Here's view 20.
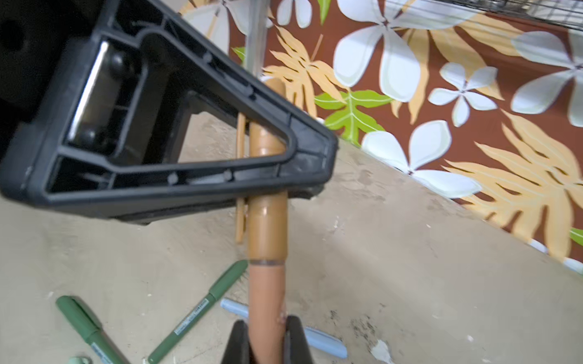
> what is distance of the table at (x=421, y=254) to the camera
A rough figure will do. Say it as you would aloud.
forty-two centimetres
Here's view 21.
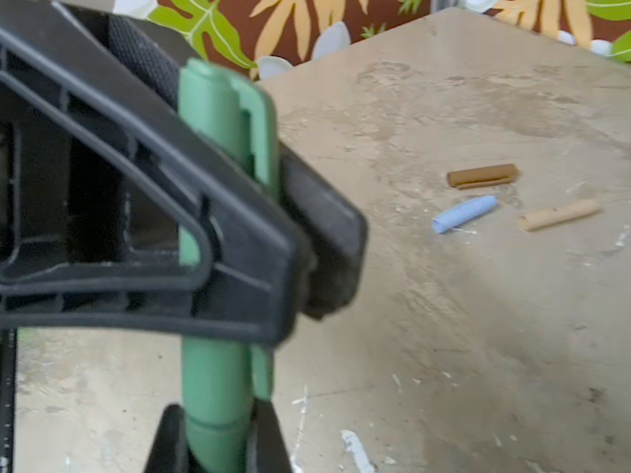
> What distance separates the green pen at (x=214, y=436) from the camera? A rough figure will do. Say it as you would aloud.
eight centimetres
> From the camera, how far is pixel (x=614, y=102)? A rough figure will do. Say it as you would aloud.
fifty-four centimetres
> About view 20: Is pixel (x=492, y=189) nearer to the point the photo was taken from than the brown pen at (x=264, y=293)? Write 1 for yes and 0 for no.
0
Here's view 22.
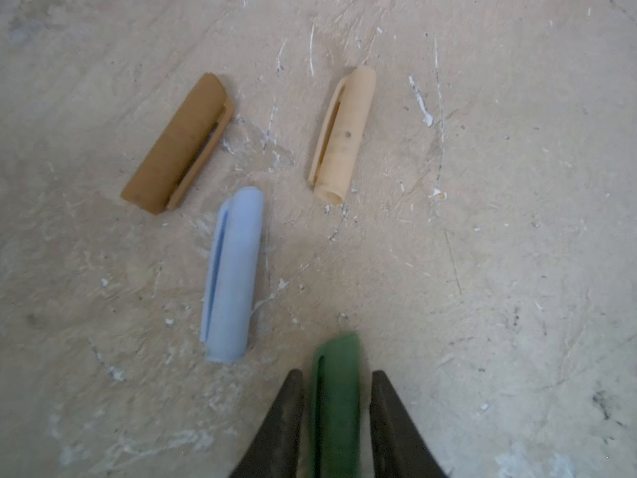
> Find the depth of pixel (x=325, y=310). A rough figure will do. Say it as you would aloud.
eleven centimetres
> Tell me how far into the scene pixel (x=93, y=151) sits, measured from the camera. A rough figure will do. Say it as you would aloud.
twelve centimetres
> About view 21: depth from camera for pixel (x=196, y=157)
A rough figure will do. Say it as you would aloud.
six centimetres
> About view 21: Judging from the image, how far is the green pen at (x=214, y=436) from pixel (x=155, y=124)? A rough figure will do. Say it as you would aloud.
five centimetres
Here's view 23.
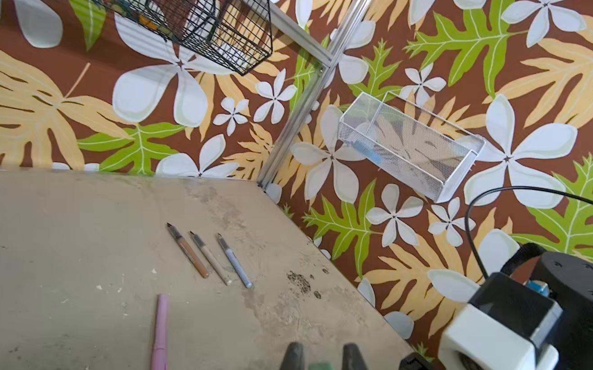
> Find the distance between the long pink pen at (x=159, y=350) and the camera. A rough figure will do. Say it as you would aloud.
thirty-five centimetres
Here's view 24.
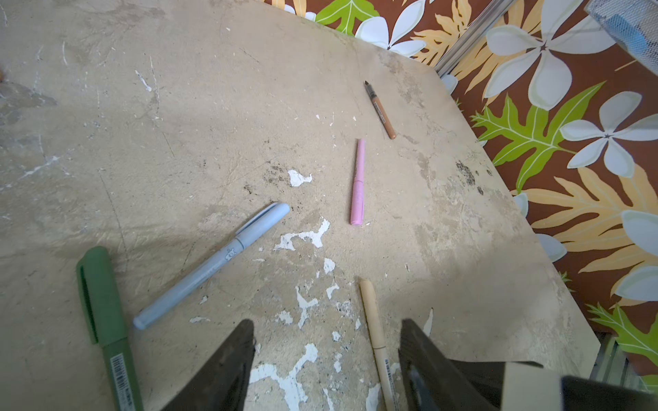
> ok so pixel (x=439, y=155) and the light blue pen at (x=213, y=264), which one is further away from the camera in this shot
pixel (x=439, y=155)
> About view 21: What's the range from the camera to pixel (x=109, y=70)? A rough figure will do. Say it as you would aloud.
seven centimetres
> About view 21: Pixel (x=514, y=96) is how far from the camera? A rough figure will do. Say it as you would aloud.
fifty-six centimetres
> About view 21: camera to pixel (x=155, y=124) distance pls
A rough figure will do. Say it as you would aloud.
seven centimetres
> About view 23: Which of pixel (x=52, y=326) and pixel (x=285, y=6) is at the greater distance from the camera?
pixel (x=285, y=6)
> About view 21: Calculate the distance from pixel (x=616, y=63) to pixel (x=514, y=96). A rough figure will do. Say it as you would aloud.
thirteen centimetres
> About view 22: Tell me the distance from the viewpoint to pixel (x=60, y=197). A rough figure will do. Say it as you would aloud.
eleven centimetres
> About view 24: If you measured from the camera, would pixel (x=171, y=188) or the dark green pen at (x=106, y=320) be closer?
the dark green pen at (x=106, y=320)
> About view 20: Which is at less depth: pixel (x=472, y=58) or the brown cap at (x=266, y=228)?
the brown cap at (x=266, y=228)
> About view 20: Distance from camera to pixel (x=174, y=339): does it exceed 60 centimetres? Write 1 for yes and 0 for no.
0
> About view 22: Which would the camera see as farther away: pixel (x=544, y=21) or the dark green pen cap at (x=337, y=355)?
pixel (x=544, y=21)
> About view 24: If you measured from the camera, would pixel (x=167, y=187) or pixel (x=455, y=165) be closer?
pixel (x=167, y=187)
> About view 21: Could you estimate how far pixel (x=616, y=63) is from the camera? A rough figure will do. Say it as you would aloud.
fifty-nine centimetres
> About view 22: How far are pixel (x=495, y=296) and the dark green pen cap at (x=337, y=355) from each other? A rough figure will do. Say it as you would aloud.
seven centimetres
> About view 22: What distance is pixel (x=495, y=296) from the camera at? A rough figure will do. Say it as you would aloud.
eleven centimetres
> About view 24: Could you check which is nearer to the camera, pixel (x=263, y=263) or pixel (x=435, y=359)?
pixel (x=435, y=359)
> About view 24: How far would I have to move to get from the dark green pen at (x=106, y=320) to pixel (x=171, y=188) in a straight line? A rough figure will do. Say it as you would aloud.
ten centimetres
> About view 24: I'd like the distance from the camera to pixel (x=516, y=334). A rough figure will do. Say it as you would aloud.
thirty-three centimetres
